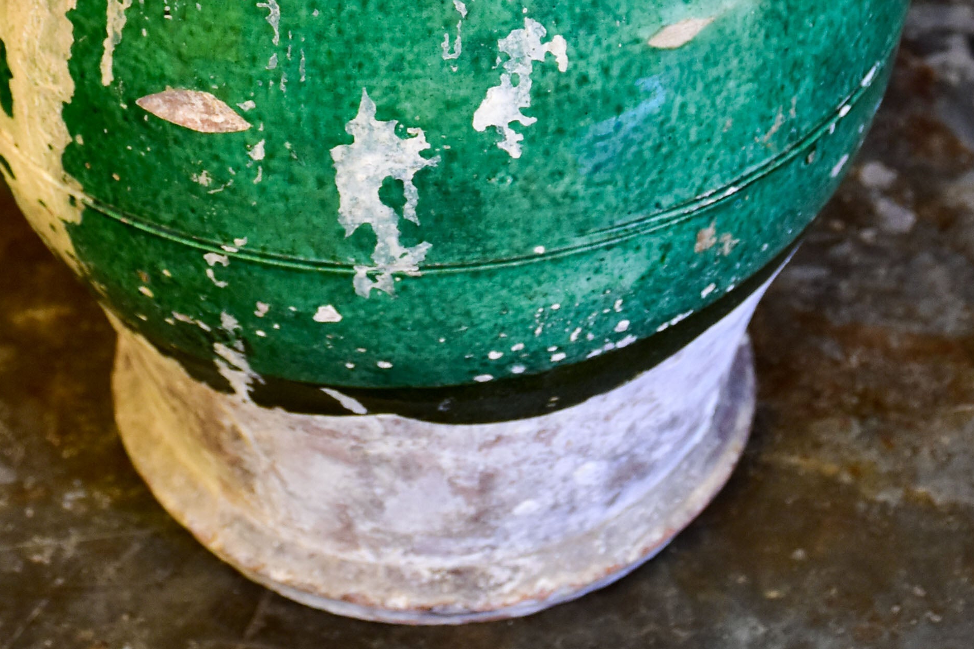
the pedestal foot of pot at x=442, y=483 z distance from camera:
94.4 cm
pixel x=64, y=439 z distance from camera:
102.2 cm
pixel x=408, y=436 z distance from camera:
92.5 cm
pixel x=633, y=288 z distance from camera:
87.1 cm
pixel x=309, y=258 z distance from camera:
85.2 cm
